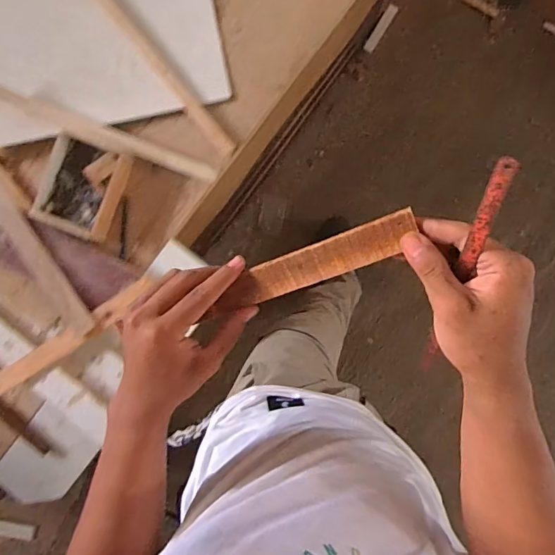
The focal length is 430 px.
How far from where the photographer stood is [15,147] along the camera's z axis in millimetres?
689

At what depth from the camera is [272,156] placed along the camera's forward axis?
52.66 inches

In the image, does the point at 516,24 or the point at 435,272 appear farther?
the point at 516,24

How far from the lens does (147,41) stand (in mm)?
664

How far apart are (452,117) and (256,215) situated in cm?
72.1

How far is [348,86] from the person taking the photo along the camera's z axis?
1.35 metres

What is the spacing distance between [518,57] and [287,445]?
145.7cm

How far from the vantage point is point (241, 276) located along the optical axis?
0.38m

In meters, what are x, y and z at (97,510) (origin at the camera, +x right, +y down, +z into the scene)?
(-0.164, 0.213, 0.395)

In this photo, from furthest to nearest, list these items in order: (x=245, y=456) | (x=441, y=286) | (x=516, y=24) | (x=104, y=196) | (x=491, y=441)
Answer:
1. (x=516, y=24)
2. (x=104, y=196)
3. (x=245, y=456)
4. (x=491, y=441)
5. (x=441, y=286)

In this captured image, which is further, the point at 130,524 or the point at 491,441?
the point at 130,524

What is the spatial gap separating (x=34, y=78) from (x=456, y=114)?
124.4 centimetres

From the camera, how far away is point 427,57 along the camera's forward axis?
1.41 metres

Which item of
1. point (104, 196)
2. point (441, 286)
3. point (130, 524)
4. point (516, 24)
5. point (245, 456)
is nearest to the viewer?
point (441, 286)

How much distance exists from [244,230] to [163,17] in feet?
2.70

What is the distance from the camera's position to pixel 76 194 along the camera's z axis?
67.6 cm

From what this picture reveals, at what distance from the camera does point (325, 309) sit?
89.5 cm

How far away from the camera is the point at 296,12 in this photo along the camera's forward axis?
2.150 ft

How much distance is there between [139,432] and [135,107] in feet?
1.68

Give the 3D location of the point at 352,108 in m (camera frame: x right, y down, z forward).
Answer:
(0.240, -0.540, 1.390)

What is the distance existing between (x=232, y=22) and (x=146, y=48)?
0.456 feet

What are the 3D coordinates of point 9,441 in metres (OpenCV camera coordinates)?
(-0.457, 0.280, 0.740)

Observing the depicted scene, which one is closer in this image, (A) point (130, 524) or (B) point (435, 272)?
(B) point (435, 272)
